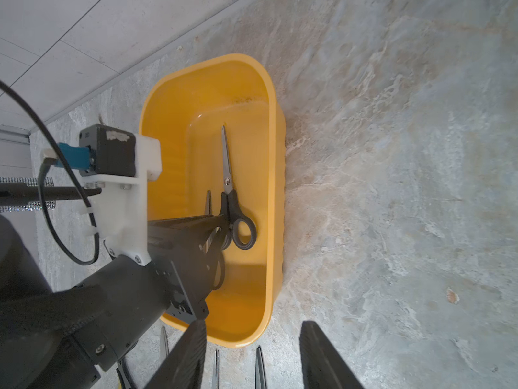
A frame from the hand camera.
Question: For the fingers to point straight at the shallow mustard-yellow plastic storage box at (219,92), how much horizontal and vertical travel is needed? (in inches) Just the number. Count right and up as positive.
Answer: [-1.6, 3.3]

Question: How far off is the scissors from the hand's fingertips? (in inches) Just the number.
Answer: 6.9

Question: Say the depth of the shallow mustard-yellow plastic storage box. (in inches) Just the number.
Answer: 9.9

